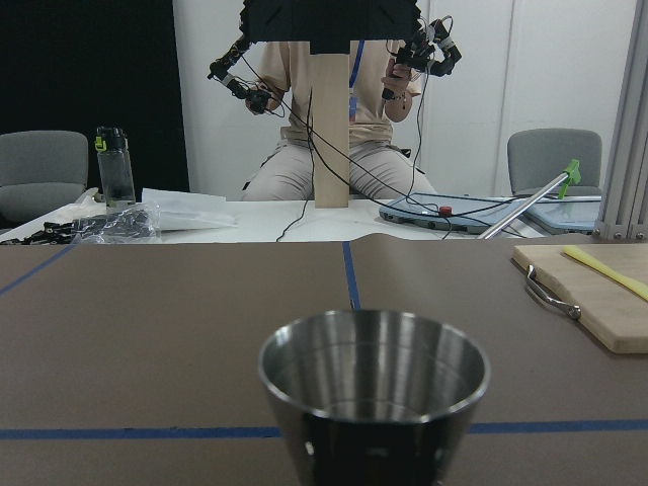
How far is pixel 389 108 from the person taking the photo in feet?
5.341

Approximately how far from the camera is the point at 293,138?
1671 millimetres

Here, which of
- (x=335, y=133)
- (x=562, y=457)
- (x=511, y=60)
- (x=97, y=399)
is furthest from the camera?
(x=511, y=60)

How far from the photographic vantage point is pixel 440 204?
3.865 feet

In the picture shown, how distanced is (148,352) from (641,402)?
38.9 cm

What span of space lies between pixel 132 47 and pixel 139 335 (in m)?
2.171

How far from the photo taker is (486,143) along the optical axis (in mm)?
2573

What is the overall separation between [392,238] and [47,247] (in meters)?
0.506

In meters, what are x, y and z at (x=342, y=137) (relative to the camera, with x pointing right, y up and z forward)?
(0.048, 0.285, 1.236)

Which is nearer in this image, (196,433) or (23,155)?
(196,433)

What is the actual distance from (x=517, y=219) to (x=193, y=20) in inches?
74.55

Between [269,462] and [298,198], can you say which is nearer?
[269,462]

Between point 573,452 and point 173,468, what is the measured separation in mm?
247

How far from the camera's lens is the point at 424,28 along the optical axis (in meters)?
1.208

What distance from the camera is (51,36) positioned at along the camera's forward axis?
2.167m

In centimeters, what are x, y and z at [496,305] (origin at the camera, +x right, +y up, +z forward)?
(17.8, -6.2, 48.7)

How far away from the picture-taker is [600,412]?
0.327m

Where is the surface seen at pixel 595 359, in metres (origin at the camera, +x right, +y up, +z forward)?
(0.225, -0.095, 0.389)

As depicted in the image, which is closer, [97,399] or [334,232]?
[97,399]

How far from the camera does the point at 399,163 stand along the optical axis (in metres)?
1.535

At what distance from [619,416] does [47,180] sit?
8.015ft

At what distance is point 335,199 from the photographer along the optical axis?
1276 millimetres

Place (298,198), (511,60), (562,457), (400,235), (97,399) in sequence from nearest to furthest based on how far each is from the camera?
(562,457) < (97,399) < (400,235) < (298,198) < (511,60)
